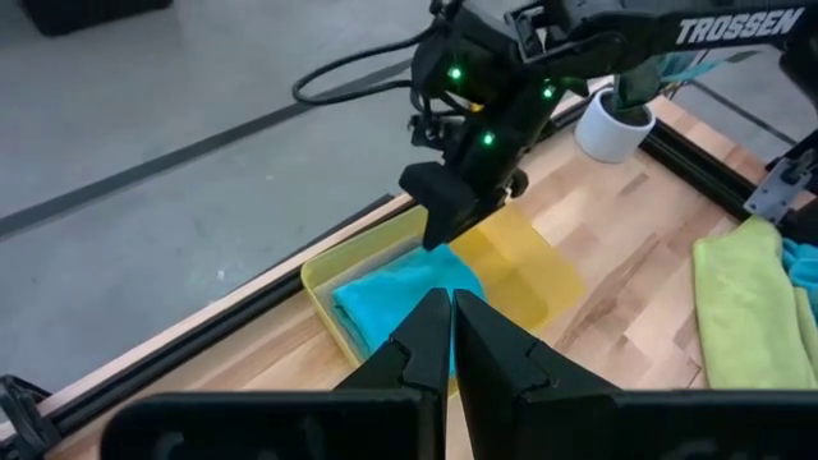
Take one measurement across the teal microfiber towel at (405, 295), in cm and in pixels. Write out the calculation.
Physical size ~ 14.9 cm
Edge pixels: (344, 326), (465, 265)
Apparent size = sqrt((465 - 344)**2 + (326 - 265)**2) = 136 px
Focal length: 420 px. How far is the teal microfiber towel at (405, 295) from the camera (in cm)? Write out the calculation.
Depth = focal length * physical size / apparent size = 420 * 14.9 / 136 = 46.0 cm
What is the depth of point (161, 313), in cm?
123.7
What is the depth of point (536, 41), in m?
0.326
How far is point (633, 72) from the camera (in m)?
0.563
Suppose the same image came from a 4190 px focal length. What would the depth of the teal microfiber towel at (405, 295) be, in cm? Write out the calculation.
Depth = focal length * physical size / apparent size = 4190 * 14.9 / 136 = 459.1 cm
